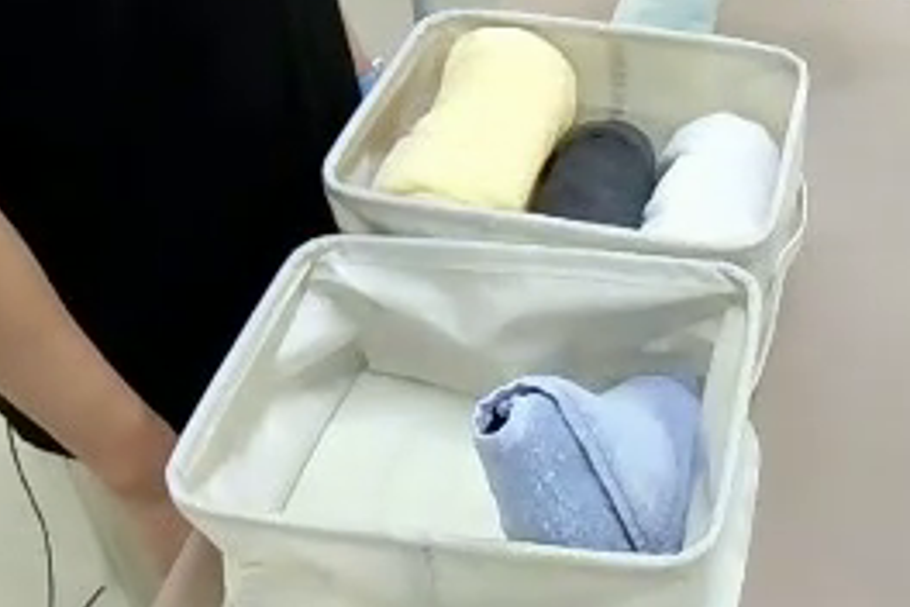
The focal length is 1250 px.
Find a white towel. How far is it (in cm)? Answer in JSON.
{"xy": [711, 177], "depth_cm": 78.9}
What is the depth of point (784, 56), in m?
0.833
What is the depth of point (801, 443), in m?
0.765
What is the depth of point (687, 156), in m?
0.822
